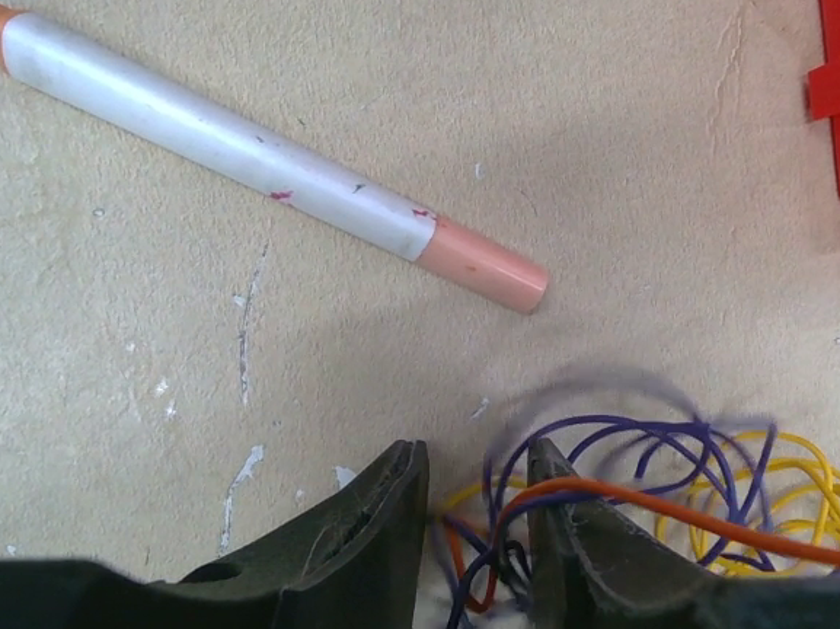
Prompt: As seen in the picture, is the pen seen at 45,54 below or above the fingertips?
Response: above

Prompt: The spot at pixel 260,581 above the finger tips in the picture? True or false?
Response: false

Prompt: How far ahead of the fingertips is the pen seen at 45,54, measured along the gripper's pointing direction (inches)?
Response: ~1.4 inches

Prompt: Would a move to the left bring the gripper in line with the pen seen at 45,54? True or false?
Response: true

